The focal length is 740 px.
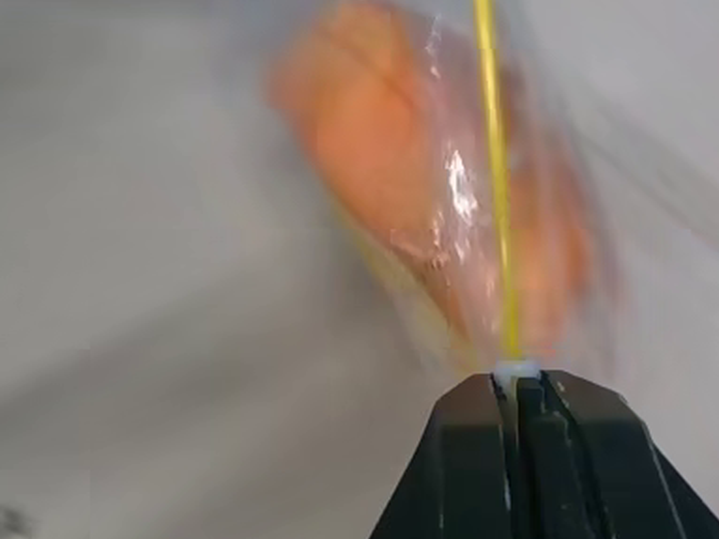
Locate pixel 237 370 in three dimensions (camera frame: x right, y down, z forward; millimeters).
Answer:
(-26, 23, 164)

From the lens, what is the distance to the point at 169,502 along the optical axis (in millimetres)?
144

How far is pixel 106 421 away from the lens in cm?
15.2

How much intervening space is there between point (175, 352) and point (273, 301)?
2.5cm

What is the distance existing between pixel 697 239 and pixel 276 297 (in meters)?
0.138

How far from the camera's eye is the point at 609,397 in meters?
0.079

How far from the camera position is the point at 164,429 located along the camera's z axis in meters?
0.154

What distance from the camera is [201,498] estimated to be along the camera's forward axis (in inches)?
5.73

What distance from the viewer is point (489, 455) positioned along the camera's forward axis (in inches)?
2.73

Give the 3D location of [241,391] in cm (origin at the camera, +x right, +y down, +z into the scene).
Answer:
(-2.5, 2.7, 16.1)

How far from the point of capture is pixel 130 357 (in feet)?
0.530

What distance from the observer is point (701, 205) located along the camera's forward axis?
0.238 meters

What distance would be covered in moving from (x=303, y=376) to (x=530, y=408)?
0.305 feet

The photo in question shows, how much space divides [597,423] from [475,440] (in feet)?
0.043

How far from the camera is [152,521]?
0.464 ft

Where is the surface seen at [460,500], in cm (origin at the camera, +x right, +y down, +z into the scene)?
(0.9, 2.1, 6.4)
